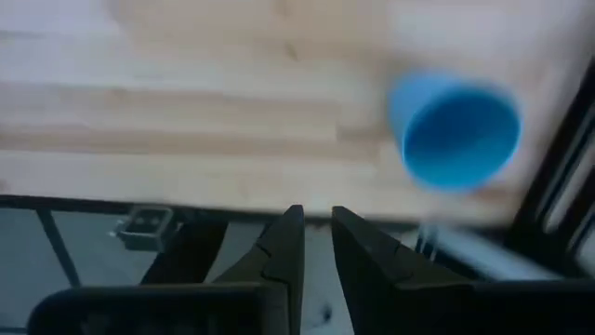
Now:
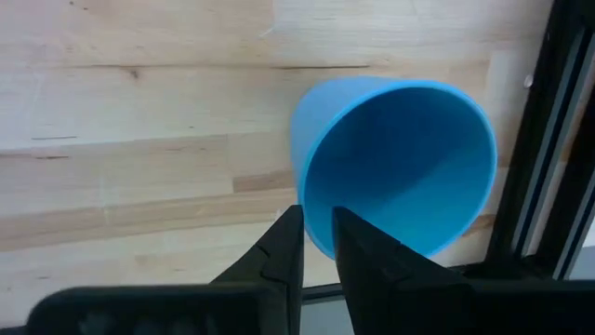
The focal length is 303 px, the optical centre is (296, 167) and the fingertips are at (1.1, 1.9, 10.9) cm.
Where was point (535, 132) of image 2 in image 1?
[573, 127]
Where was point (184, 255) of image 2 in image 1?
[293, 177]
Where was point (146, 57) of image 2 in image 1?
[305, 42]
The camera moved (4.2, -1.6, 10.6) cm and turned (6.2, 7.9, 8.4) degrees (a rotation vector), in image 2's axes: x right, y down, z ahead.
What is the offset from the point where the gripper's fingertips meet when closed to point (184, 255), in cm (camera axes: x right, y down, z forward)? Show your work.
Match in image 1: (293, 177)
Lens distortion: small
Corrected for the turn = (293, 177) rotated by (-6.2, -7.9, -8.4) degrees = (255, 214)
Shift in x = 255 - 184 = 71 px
Pixels from centre = 255 - 296 = -41 px
Depth = (focal length * move right - pixels from centre * move ahead) / shift = (303 * 4.2 - (-41) * 10.6) / 71 = (1272.6 - (-434.6)) / 71 = 1707.2 / 71 = 24.0 cm
Right of the camera = (x - centre x) * depth / focal length = (184 - 296) * 24.0 / 303 = -8.9 cm
Down from the camera = (y - centre y) * depth / focal length = (255 - 167) * 24.0 / 303 = 7.0 cm
Offset = (right, down, depth) - fingertips = (-8.9, 7.0, 24.0) - (1.1, 1.9, 10.9) = (-10.0, 5.1, 13.1) cm
Between the fingers? no
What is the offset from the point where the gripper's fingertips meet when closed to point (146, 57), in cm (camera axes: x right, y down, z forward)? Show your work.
Match in image 1: (305, 42)
Lens distortion: small
Corrected for the turn = (305, 42) rotated by (-6.2, -7.9, -8.4) degrees = (248, 81)
Shift in x = 248 - 146 = 102 px
Pixels from centre = 248 - 296 = -48 px
Depth = (focal length * move right - pixels from centre * move ahead) / shift = (303 * 4.2 - (-48) * 10.6) / 102 = (1272.6 - (-508.8)) / 102 = 1781.4 / 102 = 17.5 cm
Right of the camera ~ -8.8 cm
Down from the camera ~ -6.5 cm
Offset = (right, down, depth) - fingertips = (-8.8, -6.5, 17.5) - (1.1, 1.9, 10.9) = (-9.9, -8.4, 6.6) cm
Between the fingers? no
